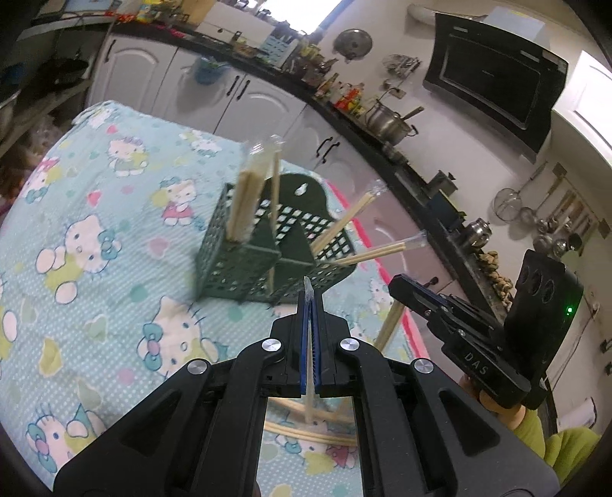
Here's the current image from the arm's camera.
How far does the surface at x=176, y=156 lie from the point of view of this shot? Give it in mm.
391mm.

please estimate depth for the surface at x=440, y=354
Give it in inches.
20in.

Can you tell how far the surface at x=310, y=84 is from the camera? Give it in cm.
143cm.

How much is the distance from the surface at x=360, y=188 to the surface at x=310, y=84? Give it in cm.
114cm.

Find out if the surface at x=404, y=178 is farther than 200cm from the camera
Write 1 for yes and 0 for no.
0

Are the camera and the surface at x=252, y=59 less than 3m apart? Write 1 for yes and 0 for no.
1

